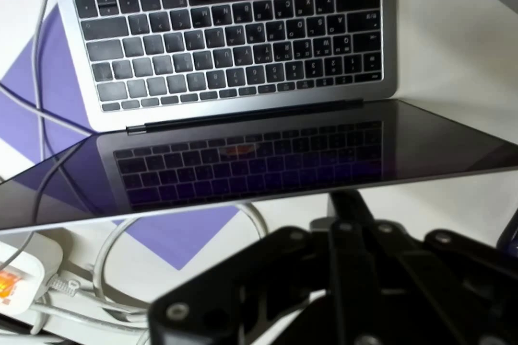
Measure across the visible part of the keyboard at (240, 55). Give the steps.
Real size ~ 27.8 cm
Edges: (88, 55), (382, 55)
Size in the image = 382 - 88 = 294 px
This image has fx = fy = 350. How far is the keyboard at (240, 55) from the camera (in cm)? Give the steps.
Depth = focal length * real size / size in the image = 350 * 27.8 / 294 = 33.1 cm
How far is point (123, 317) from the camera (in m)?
0.41
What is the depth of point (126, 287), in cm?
41.7
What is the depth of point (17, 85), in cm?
34.1
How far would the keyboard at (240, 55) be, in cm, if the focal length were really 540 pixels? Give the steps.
Depth = focal length * real size / size in the image = 540 * 27.8 / 294 = 51.1 cm
